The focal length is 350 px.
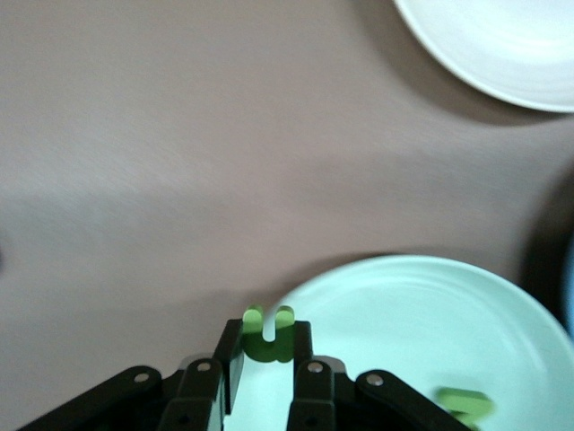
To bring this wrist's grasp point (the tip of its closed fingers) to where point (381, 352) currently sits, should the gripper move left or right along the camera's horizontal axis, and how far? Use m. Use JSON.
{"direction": "right", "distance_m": 0.062}

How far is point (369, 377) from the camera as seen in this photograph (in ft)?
0.36

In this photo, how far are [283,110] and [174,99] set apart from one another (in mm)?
60

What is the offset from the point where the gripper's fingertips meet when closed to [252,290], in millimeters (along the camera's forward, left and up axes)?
(36, 11, 21)

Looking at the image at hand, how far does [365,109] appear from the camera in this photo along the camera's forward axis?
0.620 feet

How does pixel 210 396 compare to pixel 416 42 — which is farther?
pixel 416 42

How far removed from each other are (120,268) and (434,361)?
18.6 cm

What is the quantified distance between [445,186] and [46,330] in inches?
9.68

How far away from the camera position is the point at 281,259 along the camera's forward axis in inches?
7.79

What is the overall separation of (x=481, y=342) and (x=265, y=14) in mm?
213

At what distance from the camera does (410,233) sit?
0.20 meters

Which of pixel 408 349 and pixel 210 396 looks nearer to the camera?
pixel 210 396

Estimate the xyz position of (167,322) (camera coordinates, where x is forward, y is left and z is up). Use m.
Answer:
(0.203, 0.072, -0.060)

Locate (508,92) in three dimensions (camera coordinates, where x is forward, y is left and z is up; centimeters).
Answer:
(16.9, -10.8, 6.2)

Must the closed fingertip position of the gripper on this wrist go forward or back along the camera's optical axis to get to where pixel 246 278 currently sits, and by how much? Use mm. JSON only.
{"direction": "forward", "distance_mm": 35}

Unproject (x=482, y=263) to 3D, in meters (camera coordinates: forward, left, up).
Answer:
(0.195, -0.109, -0.025)

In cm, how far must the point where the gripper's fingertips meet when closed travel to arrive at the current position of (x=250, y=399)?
4.8

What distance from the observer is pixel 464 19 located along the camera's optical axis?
169mm

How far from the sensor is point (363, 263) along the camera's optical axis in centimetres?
18.3

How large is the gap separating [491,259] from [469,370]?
0.208ft

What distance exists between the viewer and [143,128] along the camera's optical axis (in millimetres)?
192

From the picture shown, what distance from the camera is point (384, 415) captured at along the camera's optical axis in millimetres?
99

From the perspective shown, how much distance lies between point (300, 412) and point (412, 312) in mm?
119

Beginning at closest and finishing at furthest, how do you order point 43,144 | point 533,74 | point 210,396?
point 210,396 → point 533,74 → point 43,144

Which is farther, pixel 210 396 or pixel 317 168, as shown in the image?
pixel 317 168

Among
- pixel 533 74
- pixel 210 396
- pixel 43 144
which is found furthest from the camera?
pixel 43 144

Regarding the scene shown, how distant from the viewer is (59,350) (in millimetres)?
205
